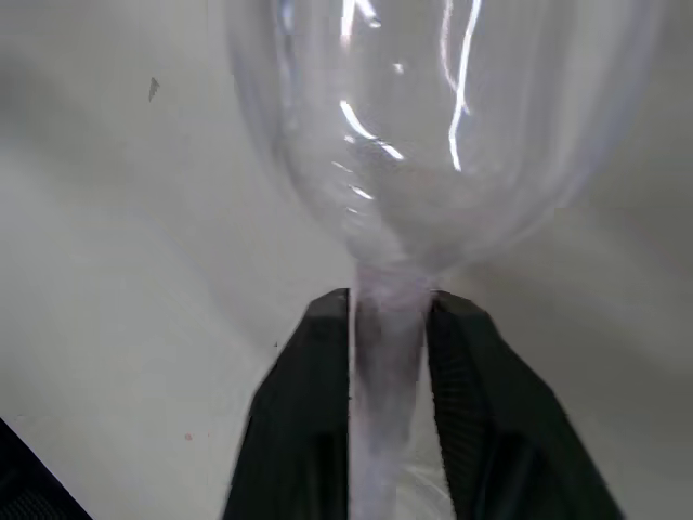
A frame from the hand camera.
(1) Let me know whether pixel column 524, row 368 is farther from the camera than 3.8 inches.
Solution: No.
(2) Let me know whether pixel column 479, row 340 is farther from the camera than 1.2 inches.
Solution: Yes.
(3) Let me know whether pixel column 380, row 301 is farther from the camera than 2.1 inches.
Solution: Yes.
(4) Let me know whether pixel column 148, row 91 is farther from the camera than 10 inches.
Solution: No.
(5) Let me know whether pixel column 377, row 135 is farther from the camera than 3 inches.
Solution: Yes.
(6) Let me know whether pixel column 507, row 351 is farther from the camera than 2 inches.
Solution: Yes.
